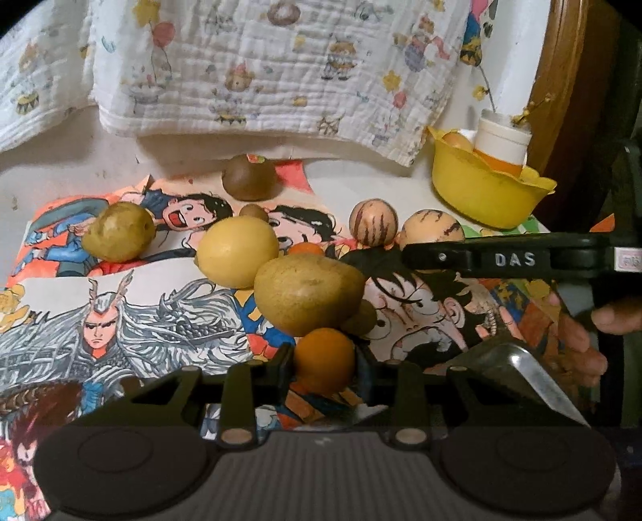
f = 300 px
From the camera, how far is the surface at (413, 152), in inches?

16.6 in

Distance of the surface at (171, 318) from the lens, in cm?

19.0 cm

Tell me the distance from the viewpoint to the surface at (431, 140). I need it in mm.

426 mm

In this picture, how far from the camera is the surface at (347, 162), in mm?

414 mm

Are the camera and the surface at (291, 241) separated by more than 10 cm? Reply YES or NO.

YES

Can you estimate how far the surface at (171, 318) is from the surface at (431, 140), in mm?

448 mm

